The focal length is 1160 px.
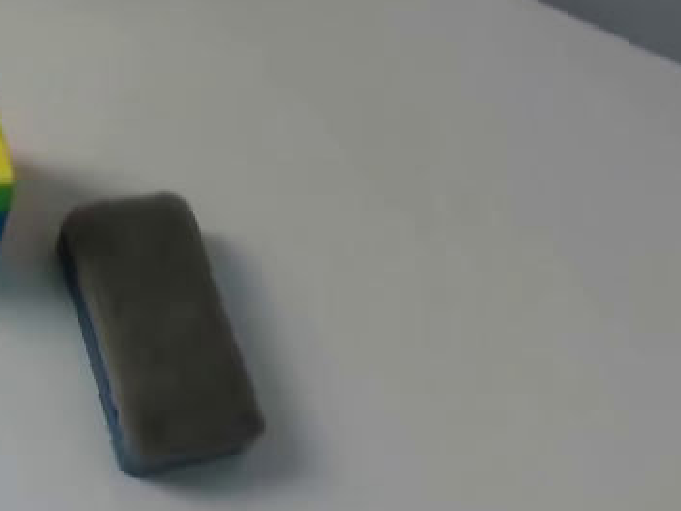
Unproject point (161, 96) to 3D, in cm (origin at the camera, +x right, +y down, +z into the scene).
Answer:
(-8.2, -7.2, 53.1)

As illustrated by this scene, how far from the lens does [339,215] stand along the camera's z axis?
0.542 metres

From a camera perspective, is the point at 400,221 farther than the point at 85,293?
Yes

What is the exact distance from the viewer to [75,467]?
0.433 m

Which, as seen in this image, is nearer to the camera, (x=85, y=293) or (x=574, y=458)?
(x=85, y=293)

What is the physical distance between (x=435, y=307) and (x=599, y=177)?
14.1 cm

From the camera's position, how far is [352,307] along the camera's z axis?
0.521 meters

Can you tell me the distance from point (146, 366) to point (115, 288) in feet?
0.112

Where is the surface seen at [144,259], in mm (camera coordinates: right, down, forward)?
(-78, 1, 459)

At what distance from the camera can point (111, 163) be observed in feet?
1.650

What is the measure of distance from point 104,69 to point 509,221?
210mm

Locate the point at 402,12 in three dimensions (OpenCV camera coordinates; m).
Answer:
(0.032, -0.127, 0.622)

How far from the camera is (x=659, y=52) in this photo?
0.760m

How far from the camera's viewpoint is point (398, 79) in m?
0.598

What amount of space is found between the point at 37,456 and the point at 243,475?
0.083 metres

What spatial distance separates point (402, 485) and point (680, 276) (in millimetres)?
212

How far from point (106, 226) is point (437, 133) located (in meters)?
0.200

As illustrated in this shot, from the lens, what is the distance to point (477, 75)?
623 mm

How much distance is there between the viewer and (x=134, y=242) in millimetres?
461

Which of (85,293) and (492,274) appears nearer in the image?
(85,293)

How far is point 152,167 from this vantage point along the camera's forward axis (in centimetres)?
51.1
